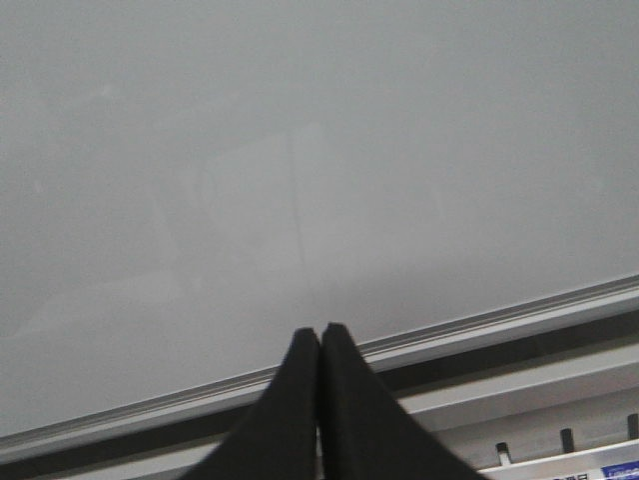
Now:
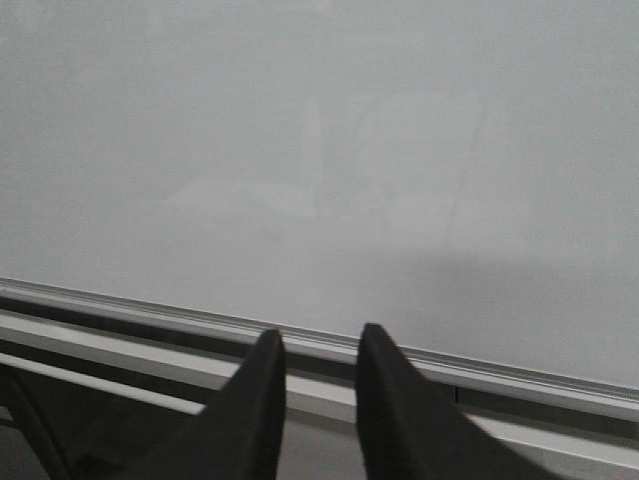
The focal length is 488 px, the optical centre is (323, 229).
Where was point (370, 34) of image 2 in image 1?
[77, 85]
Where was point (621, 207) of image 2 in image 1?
[359, 166]
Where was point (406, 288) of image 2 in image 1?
[229, 311]
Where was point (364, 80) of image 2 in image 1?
[92, 128]
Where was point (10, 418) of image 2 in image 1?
out of view
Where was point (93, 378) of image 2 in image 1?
out of view
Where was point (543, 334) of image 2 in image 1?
[361, 303]
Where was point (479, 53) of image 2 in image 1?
[179, 72]
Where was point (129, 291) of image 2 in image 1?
out of view
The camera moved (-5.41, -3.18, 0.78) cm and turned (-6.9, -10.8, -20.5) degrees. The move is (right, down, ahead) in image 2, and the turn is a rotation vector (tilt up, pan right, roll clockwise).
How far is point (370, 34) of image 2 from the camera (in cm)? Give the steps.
Same point in image 1: (77, 85)
Lens distortion: small
Corrected for the turn = (77, 85) rotated by (6.9, 10.8, 20.5) degrees = (246, -31)
Shift in x = 246 - 370 = -124 px
Pixels from centre = 246 - 323 = -77 px
Depth = (focal length * move right - pixels from centre * move ahead) / shift = (488 * (-5.41) - (-77) * 0.78) / (-124) = (-2640.08 - (-60.06)) / (-124) = -2580.02 / (-124) = 20.8 cm
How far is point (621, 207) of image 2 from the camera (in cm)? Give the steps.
Same point in image 1: (359, 166)
Lens distortion: small
Corrected for the turn = (359, 166) rotated by (6.9, 10.8, 20.5) degrees = (486, 137)
Shift in x = 486 - 621 = -135 px
Pixels from centre = 486 - 323 = 163 px
Depth = (focal length * move right - pixels from centre * move ahead) / shift = (488 * (-5.41) - 163 * 0.78) / (-135) = (-2640.08 - 127.14) / (-135) = -2767.22 / (-135) = 20.5 cm
